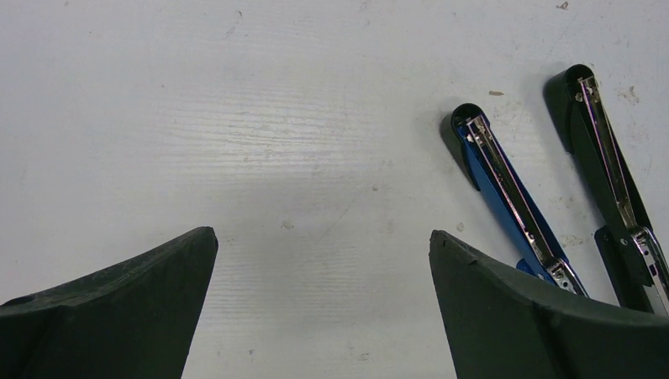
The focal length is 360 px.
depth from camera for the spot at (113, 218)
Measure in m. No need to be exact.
0.25 m.
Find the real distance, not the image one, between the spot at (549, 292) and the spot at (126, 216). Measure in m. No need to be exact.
0.26 m.
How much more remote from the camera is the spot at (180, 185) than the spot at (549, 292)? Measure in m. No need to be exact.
0.17 m.
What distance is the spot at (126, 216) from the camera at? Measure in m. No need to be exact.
0.25 m.
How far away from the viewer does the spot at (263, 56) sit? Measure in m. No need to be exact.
0.26 m.
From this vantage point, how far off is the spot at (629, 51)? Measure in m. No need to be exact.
0.30 m.
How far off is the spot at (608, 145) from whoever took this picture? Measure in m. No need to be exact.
0.27 m.
